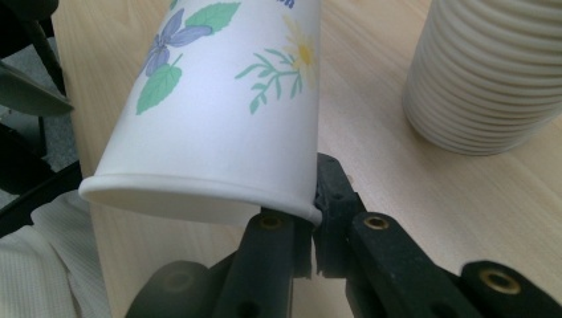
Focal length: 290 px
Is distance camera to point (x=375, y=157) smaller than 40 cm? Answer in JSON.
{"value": true}
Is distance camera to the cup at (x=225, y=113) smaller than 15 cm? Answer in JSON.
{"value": true}
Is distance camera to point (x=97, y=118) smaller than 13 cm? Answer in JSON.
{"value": false}
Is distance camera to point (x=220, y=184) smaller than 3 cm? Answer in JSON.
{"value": false}
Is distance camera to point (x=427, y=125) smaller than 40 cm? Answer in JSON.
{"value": true}
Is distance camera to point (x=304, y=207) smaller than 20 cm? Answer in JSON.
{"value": true}
